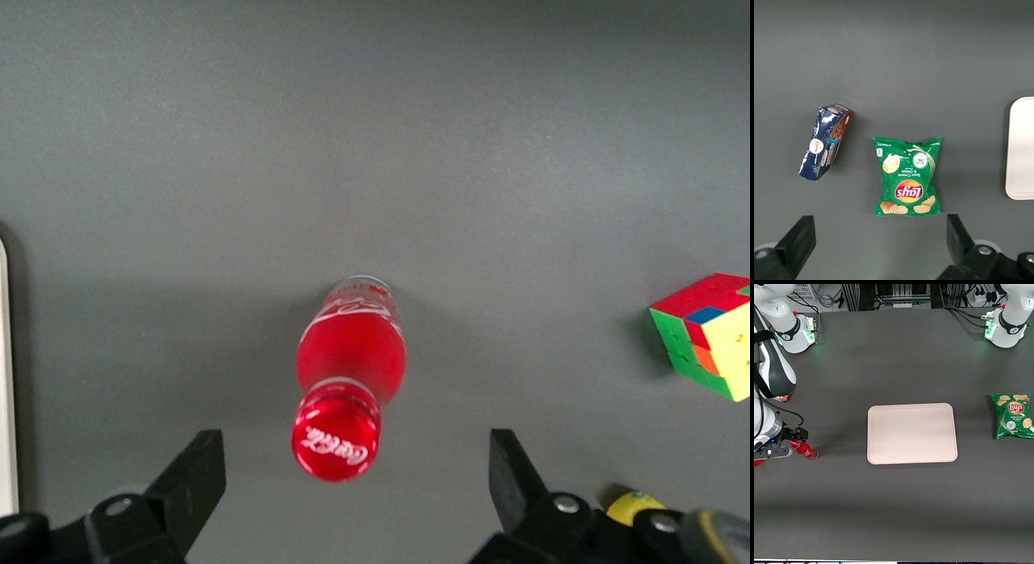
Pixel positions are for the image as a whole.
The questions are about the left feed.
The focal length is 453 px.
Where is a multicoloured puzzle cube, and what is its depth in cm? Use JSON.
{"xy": [706, 335], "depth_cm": 27.8}
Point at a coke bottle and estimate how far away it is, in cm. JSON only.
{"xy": [348, 377], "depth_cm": 16.0}
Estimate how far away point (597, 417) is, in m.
0.340
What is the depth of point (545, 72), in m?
0.302
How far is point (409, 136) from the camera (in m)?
0.305
